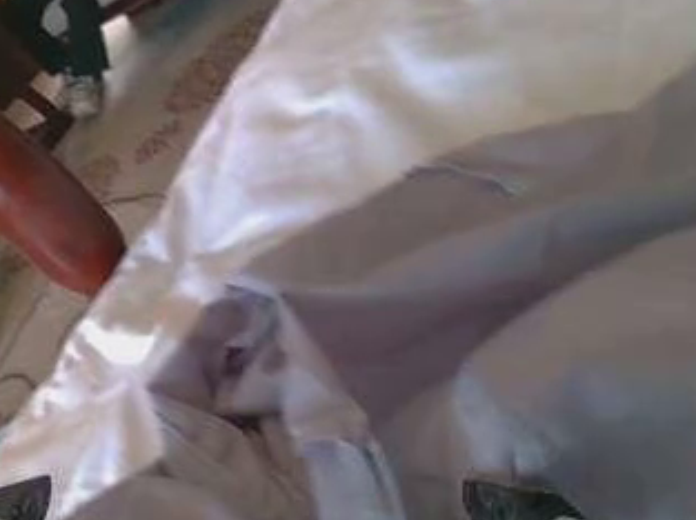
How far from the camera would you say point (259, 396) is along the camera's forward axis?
0.397m

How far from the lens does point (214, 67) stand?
3128mm

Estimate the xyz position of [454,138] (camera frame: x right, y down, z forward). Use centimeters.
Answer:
(6.4, -7.4, 55.6)

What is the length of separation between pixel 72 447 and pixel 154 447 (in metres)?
0.089

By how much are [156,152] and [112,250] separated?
2.015 m

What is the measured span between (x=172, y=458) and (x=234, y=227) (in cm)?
27.1

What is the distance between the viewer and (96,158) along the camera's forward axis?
3.195 m

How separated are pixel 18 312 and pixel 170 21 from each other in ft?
6.311

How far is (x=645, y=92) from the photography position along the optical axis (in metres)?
0.491

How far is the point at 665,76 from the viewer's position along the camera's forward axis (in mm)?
490

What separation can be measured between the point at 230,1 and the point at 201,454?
3.475 metres

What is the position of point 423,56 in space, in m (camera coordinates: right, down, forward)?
(0.051, -0.144, 0.639)

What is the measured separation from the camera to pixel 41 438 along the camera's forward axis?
0.573m

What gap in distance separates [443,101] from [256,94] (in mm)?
233

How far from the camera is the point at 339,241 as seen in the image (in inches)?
17.28

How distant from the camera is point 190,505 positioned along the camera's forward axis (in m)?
0.335

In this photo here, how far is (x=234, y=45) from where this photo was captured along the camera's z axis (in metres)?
3.149

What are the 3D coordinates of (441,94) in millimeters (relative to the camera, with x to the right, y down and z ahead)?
(60, -109, 597)
